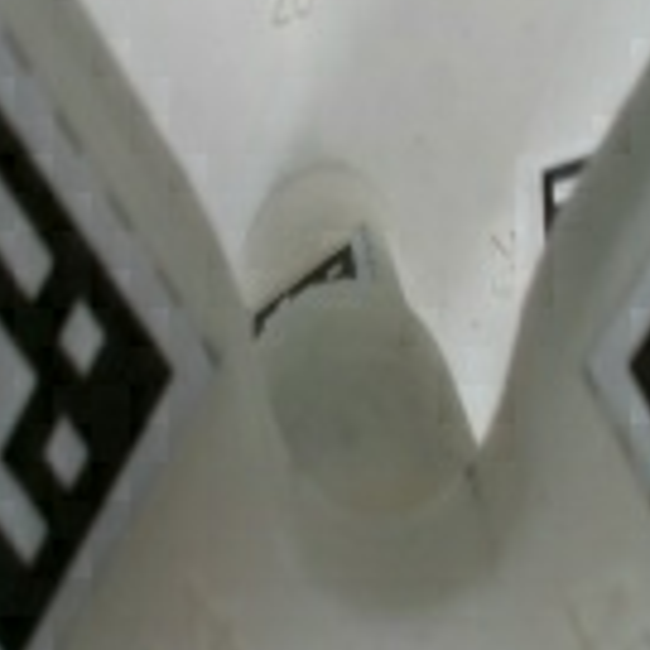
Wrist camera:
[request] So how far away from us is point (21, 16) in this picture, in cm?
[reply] About 5.5 cm.
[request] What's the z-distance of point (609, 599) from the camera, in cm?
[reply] About 6.5 cm.
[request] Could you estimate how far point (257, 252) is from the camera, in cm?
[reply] About 16.6 cm.
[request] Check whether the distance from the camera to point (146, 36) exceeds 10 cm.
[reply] Yes.
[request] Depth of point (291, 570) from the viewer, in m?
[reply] About 0.065 m.
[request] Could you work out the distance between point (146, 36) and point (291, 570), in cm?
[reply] About 11.5 cm.
